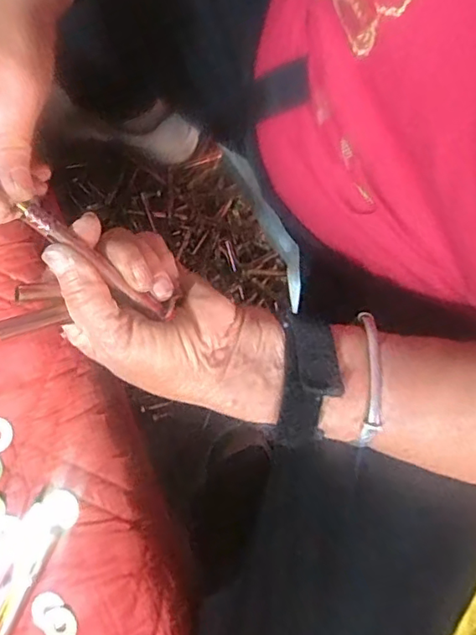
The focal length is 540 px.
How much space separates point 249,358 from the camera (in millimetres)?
298

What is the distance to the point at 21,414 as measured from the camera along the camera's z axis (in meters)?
0.366

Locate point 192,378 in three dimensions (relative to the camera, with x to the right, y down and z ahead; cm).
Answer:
(-2.7, 2.7, 28.2)

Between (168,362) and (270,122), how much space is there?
18.8 centimetres

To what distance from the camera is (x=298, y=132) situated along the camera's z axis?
352mm

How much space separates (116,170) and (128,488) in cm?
50.8

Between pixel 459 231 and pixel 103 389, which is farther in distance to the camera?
pixel 103 389

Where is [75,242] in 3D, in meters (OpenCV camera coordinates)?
(-0.083, -0.039, 0.260)

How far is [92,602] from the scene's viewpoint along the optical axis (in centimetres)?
37.0

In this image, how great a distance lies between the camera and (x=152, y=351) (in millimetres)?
271

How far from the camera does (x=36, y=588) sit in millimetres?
367

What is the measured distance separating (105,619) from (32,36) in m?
0.350

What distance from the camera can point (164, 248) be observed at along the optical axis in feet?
0.993

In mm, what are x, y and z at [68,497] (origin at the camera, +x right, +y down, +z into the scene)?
(-117, 115, 370)

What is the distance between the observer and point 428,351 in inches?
13.03

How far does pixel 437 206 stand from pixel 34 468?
0.294 metres

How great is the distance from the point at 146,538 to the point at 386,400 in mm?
190

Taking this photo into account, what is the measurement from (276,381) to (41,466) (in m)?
0.180

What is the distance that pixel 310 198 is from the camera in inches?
14.65
